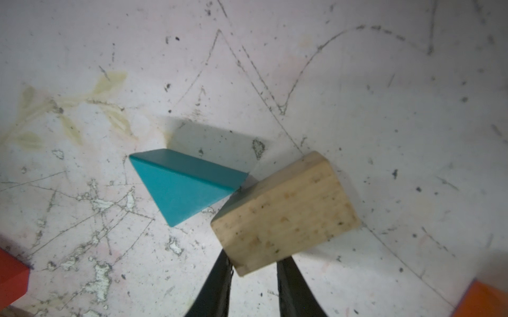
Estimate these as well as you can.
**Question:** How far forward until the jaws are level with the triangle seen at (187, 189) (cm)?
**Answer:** 0.5 cm

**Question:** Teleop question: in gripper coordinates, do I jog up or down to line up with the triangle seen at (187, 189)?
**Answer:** up

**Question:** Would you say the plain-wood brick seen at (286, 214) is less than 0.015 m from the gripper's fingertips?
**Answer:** no

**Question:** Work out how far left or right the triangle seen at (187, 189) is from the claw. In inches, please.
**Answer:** left 1.2 in

